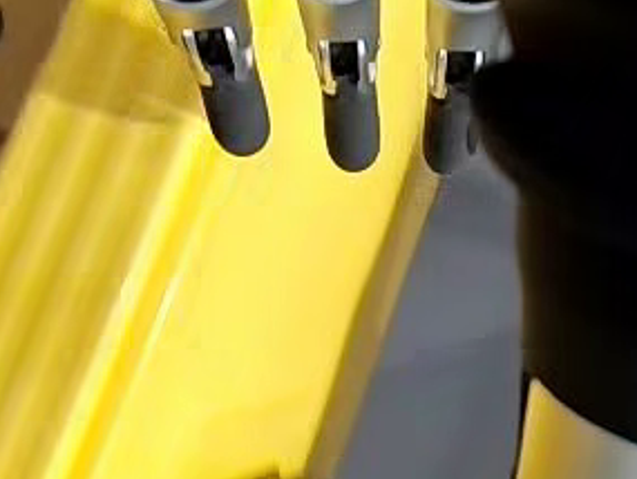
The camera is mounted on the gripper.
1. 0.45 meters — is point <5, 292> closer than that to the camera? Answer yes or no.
Yes.
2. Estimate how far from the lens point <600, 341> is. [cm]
Roughly 8.9 centimeters.
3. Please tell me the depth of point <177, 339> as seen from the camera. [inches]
Roughly 9.1 inches.
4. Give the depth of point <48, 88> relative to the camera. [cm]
Roughly 21.6 centimeters.
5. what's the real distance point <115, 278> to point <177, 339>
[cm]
Roughly 3.3 centimeters.
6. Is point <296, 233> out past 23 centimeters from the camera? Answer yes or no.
Yes.
